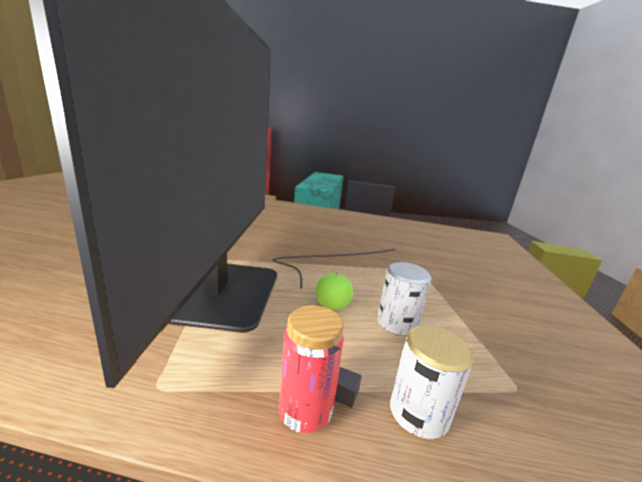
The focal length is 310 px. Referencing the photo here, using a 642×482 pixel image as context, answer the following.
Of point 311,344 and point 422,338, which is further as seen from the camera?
point 422,338

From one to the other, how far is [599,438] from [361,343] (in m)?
0.317

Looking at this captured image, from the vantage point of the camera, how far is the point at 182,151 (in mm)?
356

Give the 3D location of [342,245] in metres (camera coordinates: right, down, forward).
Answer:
(0.062, 0.013, 0.899)

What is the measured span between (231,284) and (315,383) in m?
0.347

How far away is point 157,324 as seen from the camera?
347mm

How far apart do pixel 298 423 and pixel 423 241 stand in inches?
30.53

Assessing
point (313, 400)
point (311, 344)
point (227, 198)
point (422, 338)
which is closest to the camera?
point (311, 344)

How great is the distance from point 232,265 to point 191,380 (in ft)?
1.028

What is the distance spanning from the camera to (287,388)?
13.32 inches

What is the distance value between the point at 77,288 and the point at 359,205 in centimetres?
195.4

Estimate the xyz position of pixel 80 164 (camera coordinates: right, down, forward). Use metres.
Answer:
(-0.167, -0.053, 0.216)

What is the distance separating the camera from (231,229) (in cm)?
57.6

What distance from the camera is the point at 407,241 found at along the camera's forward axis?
0.988 m

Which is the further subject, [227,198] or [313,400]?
[227,198]

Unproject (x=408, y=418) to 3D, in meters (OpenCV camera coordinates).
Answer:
(0.102, 0.206, 0.362)

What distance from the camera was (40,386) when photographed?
0.376 meters

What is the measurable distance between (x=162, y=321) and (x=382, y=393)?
0.296 m

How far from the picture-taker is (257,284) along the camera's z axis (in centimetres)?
62.8

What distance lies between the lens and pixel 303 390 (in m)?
0.327

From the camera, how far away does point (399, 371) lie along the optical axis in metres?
0.375

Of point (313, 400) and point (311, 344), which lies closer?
point (311, 344)

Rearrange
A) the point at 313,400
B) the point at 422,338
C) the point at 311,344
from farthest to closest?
the point at 422,338 > the point at 313,400 > the point at 311,344
